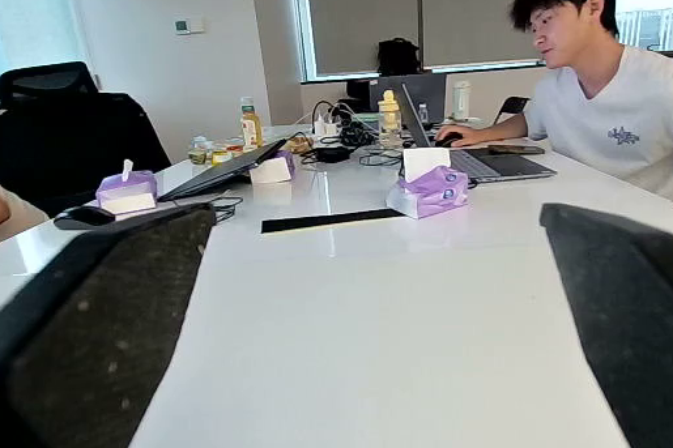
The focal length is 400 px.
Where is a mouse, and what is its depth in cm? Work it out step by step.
Location: (84, 217)
Endpoints: (55, 217), (114, 217)
Span in the image = 114 - 55 = 59 px
Actual span ≈ 10.7 cm
Depth = focal length · actual span / span in the image = 400 · 10.7 / 59 = 72.5 cm
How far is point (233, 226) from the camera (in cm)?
67.8
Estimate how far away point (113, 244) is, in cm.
6.7
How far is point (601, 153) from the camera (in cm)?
90.6
